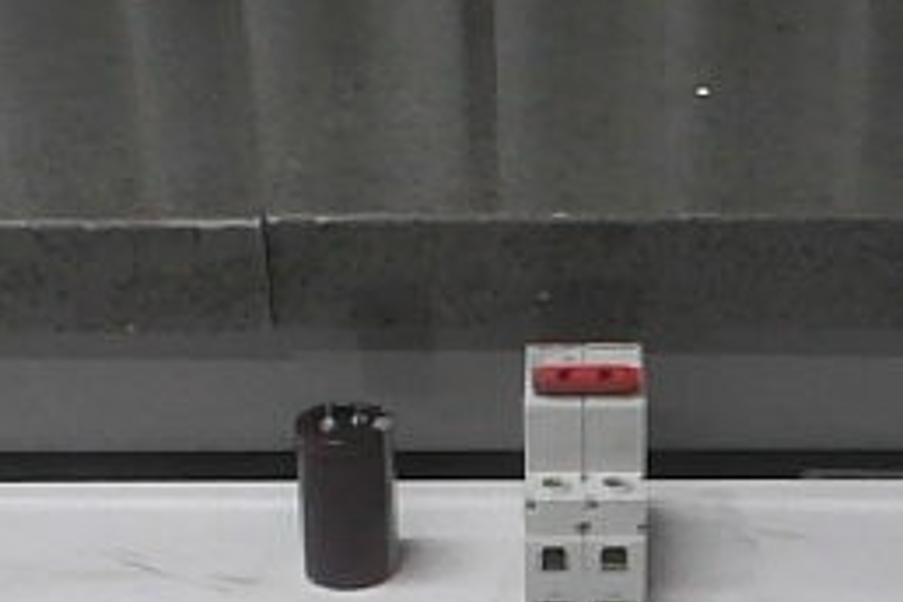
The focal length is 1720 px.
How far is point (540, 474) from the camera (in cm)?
50.1
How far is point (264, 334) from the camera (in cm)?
58.8
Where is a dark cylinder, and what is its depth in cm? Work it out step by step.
Position in the image: (348, 502)
Edges: (342, 403), (351, 588)
Span in the image = sqrt((351 - 342)**2 + (588 - 403)**2) = 185 px
True span ~ 5.7 cm
Distance = focal length * true span / span in the image = 1720 * 5.7 / 185 = 53.0 cm
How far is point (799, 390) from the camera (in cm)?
58.8
